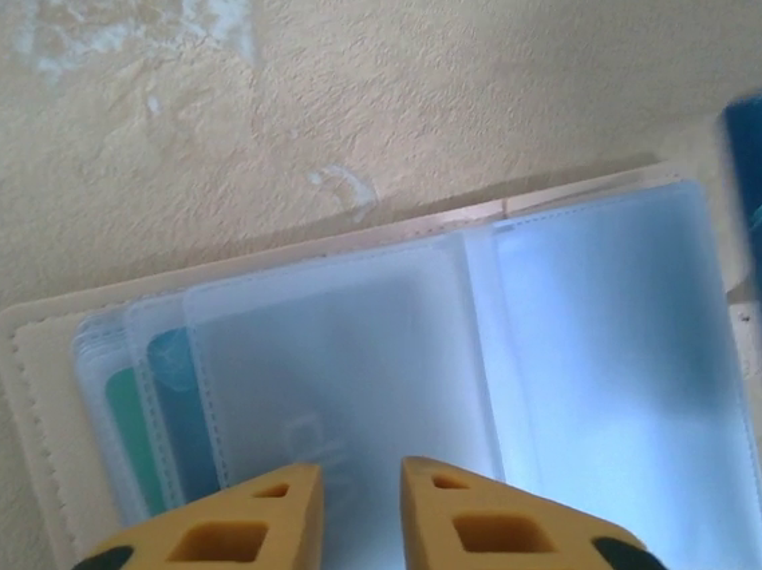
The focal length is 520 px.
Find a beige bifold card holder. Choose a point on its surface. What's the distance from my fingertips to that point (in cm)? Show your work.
Where the fingertips would meet: at (356, 481), depth: about 9.4 cm
Beige bifold card holder: at (535, 341), depth: about 11.4 cm
Forward = object depth - fingertip depth = 11.4 - 9.4 = 2.0 cm
Right of the fingertips: about 3.9 cm
Down from the fingertips: about -2.3 cm
Distance = sqrt(forward^2 + right^2 + down^2) = sqrt(2.0^2 + 3.9^2 + (-2.3)^2) = 4.9 cm
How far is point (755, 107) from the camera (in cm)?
14.8
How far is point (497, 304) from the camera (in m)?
0.111
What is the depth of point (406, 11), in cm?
11.4
